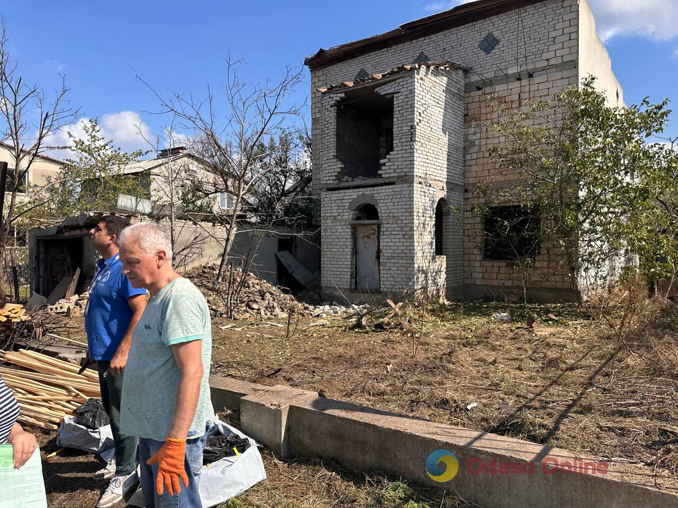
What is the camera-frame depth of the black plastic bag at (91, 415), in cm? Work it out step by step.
Opposite edges: (73, 418), (109, 418)
True span across the line of sight ≈ 30.5 cm
Apparent span = 109 − 73 = 36 px
Focal length ≈ 440 px
Depth = focal length × true span / apparent span = 440 × 30.5 / 36 = 372.8 cm
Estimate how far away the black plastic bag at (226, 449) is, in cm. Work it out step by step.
Opposite edges: (203, 453), (247, 440)
True span across the line of sight ≈ 33.3 cm
Apparent span = √((247 − 203)² + (453 − 440)²) = 46 px
Depth = focal length × true span / apparent span = 440 × 33.3 / 46 = 318.5 cm
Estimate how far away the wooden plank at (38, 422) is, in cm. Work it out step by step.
Opposite edges: (20, 415), (59, 423)
True span across the line of sight ≈ 37.9 cm
Apparent span = √((59 − 20)² + (423 − 415)²) = 40 px
Depth = focal length × true span / apparent span = 440 × 37.9 / 40 = 416.9 cm
